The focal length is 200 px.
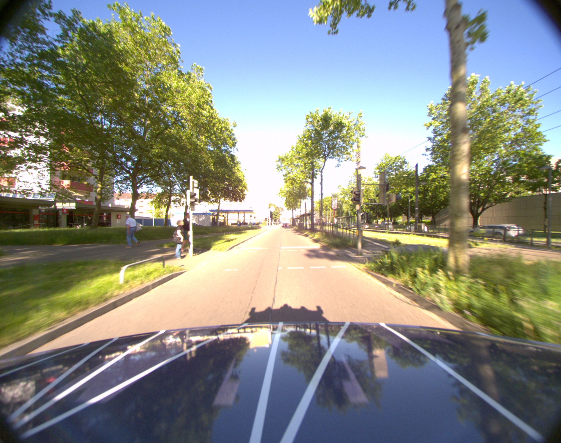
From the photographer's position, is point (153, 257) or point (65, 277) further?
point (153, 257)

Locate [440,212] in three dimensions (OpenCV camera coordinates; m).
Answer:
(38.95, -2.86, 48.41)

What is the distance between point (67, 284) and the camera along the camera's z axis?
464 centimetres

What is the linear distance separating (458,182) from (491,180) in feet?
124

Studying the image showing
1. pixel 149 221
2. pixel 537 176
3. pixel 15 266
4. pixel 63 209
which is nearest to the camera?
pixel 15 266

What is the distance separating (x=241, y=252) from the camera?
11.3 metres

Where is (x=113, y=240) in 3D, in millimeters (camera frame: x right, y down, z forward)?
(-11365, 1115, 13279)

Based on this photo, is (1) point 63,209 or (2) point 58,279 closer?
(2) point 58,279

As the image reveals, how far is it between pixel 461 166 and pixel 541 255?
10484 mm

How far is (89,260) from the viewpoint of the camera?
7.56m

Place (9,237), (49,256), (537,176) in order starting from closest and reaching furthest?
(49,256) < (9,237) < (537,176)

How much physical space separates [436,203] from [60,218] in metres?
62.7

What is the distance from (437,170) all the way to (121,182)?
160ft

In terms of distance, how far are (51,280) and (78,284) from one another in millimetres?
965

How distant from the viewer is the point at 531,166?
23.7 meters

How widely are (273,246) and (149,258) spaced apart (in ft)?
24.0

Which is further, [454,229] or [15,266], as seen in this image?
[15,266]

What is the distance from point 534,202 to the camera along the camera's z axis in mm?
30697

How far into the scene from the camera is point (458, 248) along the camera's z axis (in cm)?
372

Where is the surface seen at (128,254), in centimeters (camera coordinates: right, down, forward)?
(-708, 142, 910)

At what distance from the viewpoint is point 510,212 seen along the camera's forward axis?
3383 cm

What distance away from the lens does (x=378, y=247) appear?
11.4m

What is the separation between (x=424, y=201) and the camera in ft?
121
